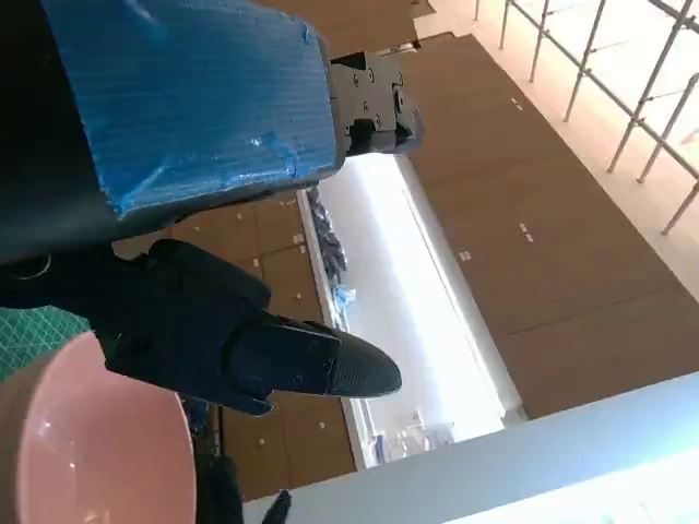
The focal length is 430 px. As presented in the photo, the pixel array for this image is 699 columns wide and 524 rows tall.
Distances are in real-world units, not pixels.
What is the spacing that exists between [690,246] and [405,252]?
160.3 cm

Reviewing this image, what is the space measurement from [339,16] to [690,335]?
296.9cm

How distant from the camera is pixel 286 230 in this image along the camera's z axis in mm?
2595

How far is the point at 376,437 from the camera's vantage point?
209.0 centimetres

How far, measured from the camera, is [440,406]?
2112mm

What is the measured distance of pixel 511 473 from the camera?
998 mm

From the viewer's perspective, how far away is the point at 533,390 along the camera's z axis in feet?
5.90

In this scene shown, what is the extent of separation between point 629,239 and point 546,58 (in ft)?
6.40

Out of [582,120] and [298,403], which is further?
[582,120]

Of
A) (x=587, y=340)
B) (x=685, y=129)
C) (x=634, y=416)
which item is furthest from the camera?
(x=685, y=129)

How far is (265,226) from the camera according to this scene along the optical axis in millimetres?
2635

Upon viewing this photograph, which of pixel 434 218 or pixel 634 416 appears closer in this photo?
pixel 634 416

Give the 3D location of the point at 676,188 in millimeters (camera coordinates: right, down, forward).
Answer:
(2005, -467, 2586)

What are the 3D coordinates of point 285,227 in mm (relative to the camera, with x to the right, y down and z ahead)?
(-380, -226, 2613)

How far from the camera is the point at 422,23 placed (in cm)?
382.9

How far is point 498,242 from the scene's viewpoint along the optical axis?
2.21m

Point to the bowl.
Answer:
(87, 437)

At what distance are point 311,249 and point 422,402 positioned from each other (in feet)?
3.39
